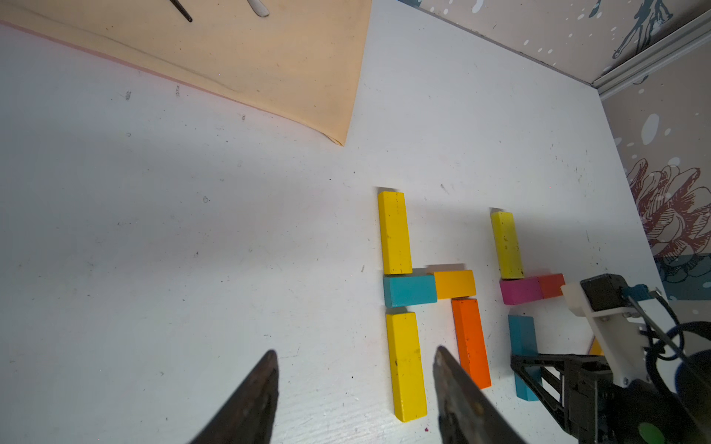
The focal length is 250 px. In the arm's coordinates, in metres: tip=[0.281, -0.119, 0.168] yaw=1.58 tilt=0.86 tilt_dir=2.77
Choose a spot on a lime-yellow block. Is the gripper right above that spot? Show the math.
Lime-yellow block: pixel (403, 339)
Going straight down, the gripper lands at: (288, 327)
Error right in the picture ≈ 0.115 m
Error up in the picture ≈ -0.013 m
Picture right, in the arm's axes = (cos(yaw), sin(yaw)) = (cos(1.58), sin(1.58)) = (-0.009, 1.000)
Picture up, in the arm's axes = (-sin(yaw), cos(yaw)) = (-1.000, -0.009)
Move = error right × picture right + error up × picture up = 0.115 × (-0.009, 1.000) + (-0.013) × (-1.000, -0.009) = (0.012, 0.115) m
Goal = tip + move = (0.281, -0.119) + (0.012, 0.115) = (0.293, -0.004) m
Distance to move = √(0.012² + 0.115²) = 0.116 m
Lined up (within 0.02 m)? 0.116 ≥ 0.02, so no
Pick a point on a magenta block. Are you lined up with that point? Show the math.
Magenta block: pixel (519, 290)
Going straight down, the gripper lands at: (288, 327)
Error right in the picture ≈ 0.302 m
Error up in the picture ≈ 0.035 m
Picture right, in the arm's axes = (cos(yaw), sin(yaw)) = (cos(1.58), sin(1.58)) = (-0.009, 1.000)
Picture up, in the arm's axes = (-sin(yaw), cos(yaw)) = (-1.000, -0.009)
Move = error right × picture right + error up × picture up = 0.302 × (-0.009, 1.000) + 0.035 × (-1.000, -0.009) = (-0.038, 0.302) m
Goal = tip + move = (0.281, -0.119) + (-0.038, 0.302) = (0.243, 0.183) m
Distance to move = √((-0.038)² + 0.302²) = 0.304 m
Lined up (within 0.02 m)? 0.304 ≥ 0.02, so no
